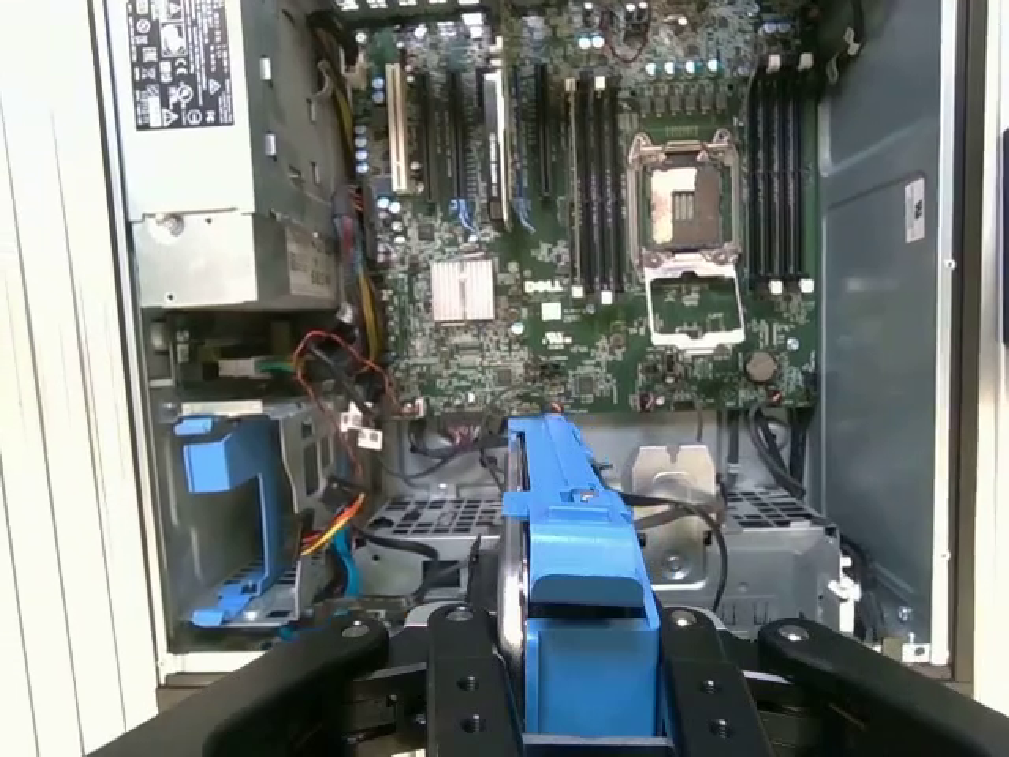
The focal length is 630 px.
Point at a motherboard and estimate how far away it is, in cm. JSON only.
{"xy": [587, 174], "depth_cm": 43.5}
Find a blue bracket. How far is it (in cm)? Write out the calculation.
Location: (593, 653)
Endpoints: (528, 583), (646, 571)
Size in the image = √((646 - 528)² + (583 - 571)²) = 119 px
Physical size ≈ 2.0 cm
Distance = focal length · physical size / size in the image = 630 · 2.0 / 119 = 10.6 cm
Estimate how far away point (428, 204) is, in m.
0.447
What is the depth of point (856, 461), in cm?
39.5
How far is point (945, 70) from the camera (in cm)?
30.2
